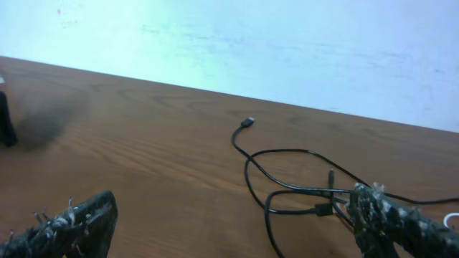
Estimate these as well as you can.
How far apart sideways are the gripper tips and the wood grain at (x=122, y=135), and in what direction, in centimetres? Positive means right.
-19.9
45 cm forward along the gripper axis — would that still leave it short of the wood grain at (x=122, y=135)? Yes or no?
No
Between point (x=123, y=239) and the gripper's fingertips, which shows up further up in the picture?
The gripper's fingertips
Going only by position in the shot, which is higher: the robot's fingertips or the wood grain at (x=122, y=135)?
The wood grain at (x=122, y=135)
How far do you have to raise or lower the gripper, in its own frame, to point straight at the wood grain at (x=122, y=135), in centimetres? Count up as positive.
-12.1
